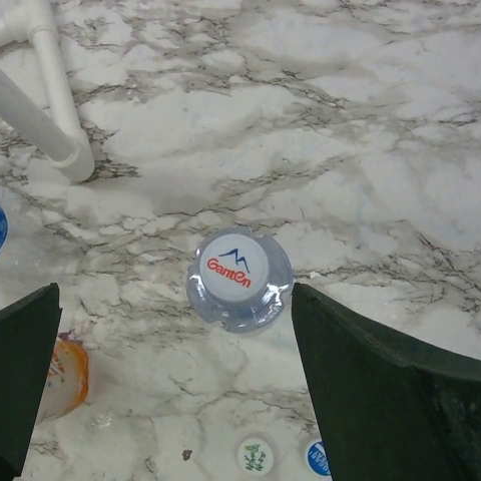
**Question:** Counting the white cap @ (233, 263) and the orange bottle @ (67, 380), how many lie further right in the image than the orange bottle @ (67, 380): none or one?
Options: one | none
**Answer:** one

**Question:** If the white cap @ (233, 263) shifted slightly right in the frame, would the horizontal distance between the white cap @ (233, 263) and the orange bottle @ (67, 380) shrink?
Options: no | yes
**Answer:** no

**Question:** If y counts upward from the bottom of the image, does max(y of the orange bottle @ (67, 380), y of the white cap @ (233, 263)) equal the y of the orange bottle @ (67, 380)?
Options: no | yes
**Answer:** no

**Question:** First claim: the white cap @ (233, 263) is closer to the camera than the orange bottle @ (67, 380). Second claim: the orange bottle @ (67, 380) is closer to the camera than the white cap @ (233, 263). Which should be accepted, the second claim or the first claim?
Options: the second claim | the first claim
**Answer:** the first claim

